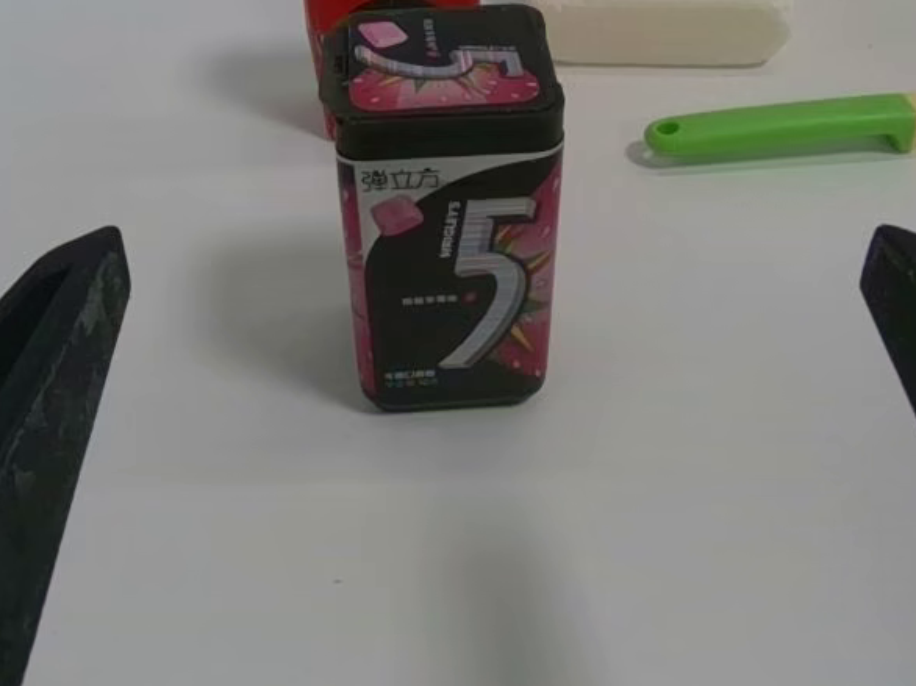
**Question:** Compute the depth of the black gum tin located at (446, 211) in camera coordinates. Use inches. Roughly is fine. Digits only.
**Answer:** 7

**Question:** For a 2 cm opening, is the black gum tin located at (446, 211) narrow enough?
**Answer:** no

